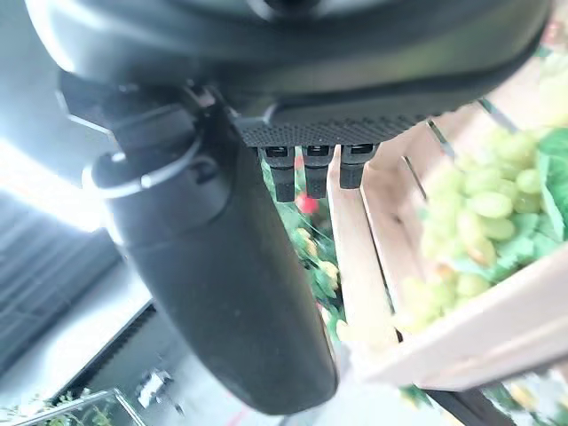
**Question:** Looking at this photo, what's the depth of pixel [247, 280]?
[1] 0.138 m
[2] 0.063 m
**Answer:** 2

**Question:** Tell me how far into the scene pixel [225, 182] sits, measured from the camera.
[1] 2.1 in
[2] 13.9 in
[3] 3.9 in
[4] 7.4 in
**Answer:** 1

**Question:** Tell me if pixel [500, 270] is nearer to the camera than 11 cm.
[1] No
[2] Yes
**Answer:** 1

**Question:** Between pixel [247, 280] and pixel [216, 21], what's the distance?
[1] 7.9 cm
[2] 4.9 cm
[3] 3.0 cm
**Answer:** 2

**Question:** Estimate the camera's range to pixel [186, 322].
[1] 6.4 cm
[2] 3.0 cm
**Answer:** 1

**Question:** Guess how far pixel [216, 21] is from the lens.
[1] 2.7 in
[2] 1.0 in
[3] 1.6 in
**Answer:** 3

